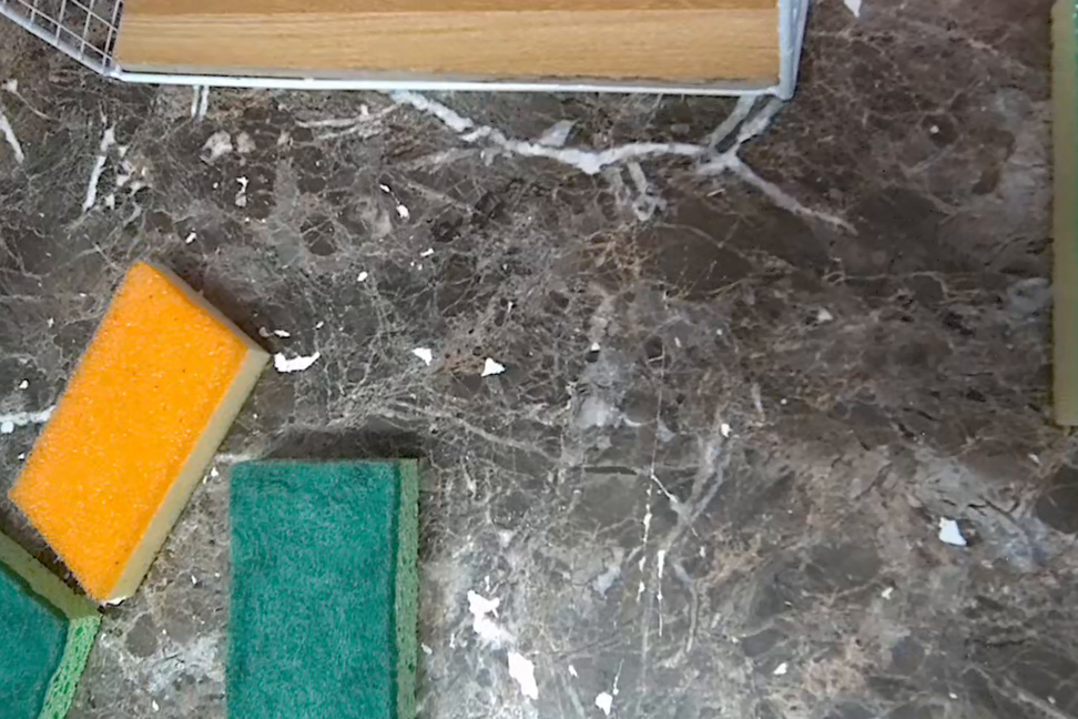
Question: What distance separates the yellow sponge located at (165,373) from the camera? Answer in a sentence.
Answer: Its depth is about 30.7cm.

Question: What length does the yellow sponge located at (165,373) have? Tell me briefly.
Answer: About 12.0cm.

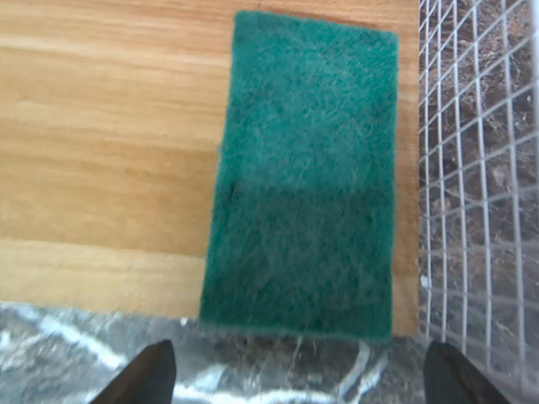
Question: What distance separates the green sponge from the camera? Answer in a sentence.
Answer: Its depth is about 12.1cm.

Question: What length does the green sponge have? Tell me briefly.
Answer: About 11.5cm.

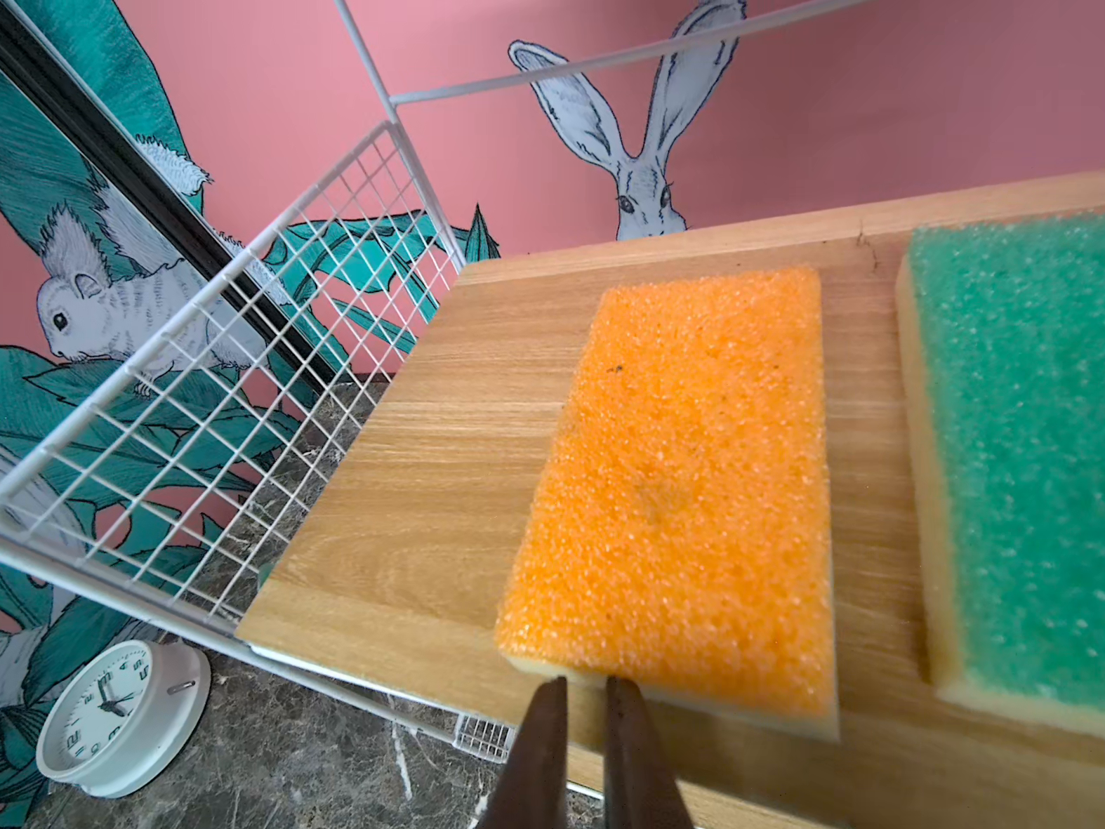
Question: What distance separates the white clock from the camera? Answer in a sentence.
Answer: Its depth is about 40.3cm.

